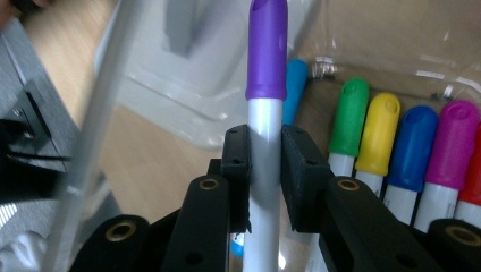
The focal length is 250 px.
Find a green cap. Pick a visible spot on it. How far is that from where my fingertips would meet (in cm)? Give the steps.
Where the fingertips would meet: pixel (259, 150), depth ~ 11.2 cm
Green cap: pixel (354, 93), depth ~ 14.6 cm
Forward = object depth - fingertip depth = 14.6 - 11.2 = 3.4 cm
Right of the fingertips ~ 5.9 cm
Down from the fingertips ~ -3.2 cm
Distance = sqrt(forward**2 + right**2 + down**2) = sqrt(3.4**2 + 5.9**2 + (-3.2)**2) = 7.5 cm
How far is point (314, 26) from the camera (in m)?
0.177
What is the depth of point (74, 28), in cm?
25.7
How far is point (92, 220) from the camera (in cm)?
22.6
